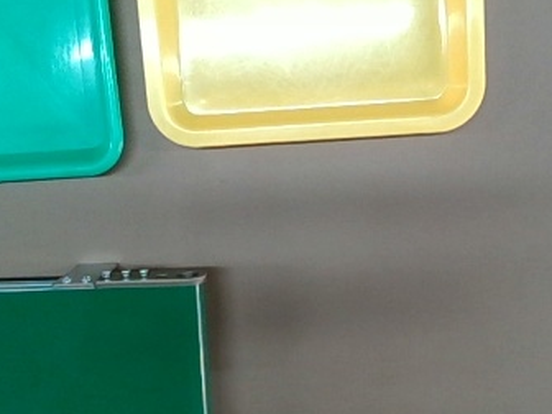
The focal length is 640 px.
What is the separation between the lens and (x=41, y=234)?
55.5 cm

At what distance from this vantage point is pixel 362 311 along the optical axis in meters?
0.551

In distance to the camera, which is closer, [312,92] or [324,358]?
[312,92]

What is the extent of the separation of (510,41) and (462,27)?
47mm

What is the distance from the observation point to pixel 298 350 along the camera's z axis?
1.837 ft

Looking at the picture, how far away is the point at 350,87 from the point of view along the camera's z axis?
1.706 ft

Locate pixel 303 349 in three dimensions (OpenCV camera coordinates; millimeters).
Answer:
(24, 125, 559)

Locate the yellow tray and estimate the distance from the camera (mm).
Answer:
[301,40], 516 mm

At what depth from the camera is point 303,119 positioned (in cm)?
51.2

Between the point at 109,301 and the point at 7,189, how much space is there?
5.79 inches

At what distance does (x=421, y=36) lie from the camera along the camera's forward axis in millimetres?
511

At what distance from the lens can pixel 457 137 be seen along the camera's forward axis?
1.715 feet

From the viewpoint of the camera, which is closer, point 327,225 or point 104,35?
point 104,35

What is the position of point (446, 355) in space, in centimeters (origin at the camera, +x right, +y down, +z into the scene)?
(15.0, 13.1, 55.4)

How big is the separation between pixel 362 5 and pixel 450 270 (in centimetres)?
23.4

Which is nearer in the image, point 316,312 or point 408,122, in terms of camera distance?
point 408,122

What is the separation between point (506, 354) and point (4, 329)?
417mm

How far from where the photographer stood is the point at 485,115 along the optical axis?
20.41 inches
